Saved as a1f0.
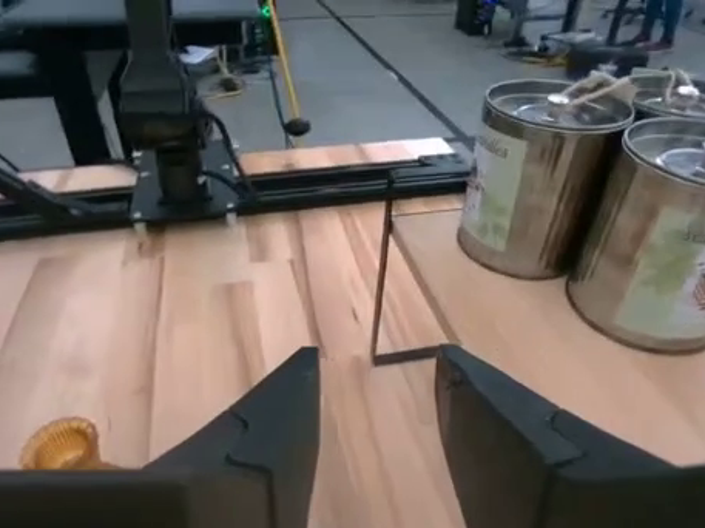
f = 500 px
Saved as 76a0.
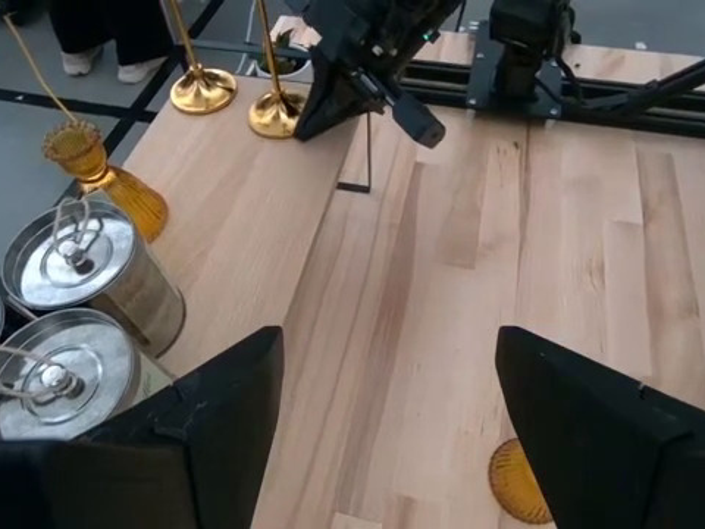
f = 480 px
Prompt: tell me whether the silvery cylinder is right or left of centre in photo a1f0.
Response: right

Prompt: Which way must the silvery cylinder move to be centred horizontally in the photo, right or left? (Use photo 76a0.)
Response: right

